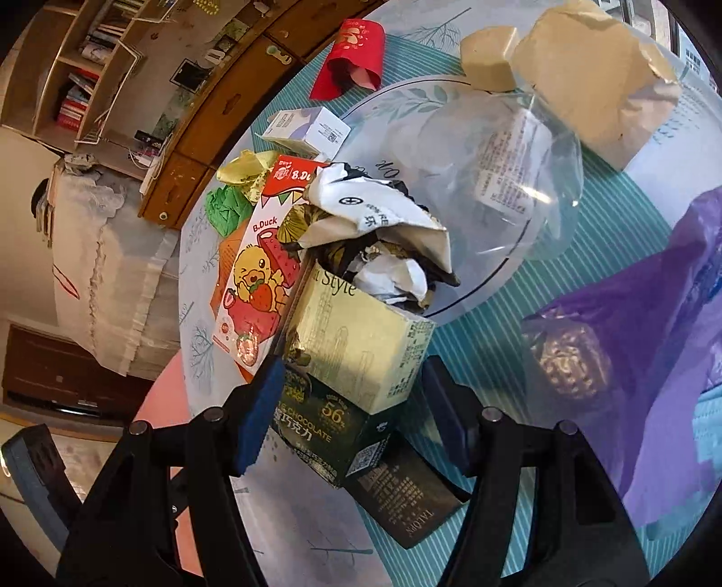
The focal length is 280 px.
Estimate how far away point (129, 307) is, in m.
1.118
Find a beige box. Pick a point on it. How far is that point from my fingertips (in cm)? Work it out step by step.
Where the fingertips would meet: at (355, 360), depth ≈ 12.9 cm
Beige box: at (364, 347), depth ≈ 10.3 cm
Forward = object depth - fingertip depth = 10.3 - 12.9 = -2.6 cm
Right of the fingertips ≈ 0.3 cm
Down from the fingertips ≈ -1.3 cm
Straight-line distance = √(forward² + right² + down²) = √((-2.6)² + 0.3² + (-1.3)²) = 2.9 cm
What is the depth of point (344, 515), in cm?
13.7
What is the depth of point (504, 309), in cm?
11.6
